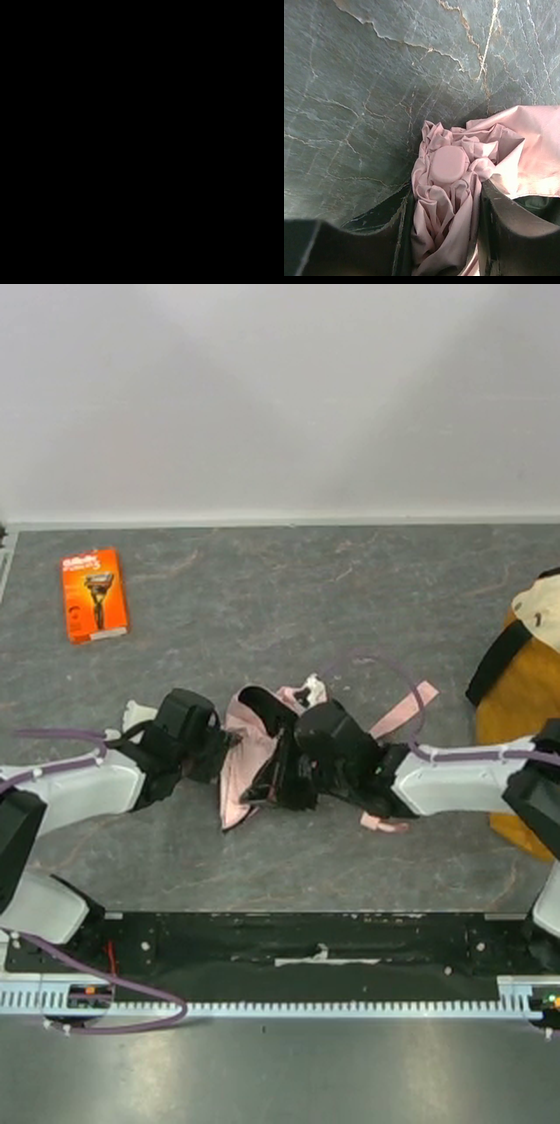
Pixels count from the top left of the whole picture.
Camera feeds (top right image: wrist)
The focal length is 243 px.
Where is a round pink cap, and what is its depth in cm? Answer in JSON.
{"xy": [449, 164], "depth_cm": 11.1}
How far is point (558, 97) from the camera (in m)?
0.219
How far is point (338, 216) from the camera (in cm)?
12.7
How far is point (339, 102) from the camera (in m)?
0.094
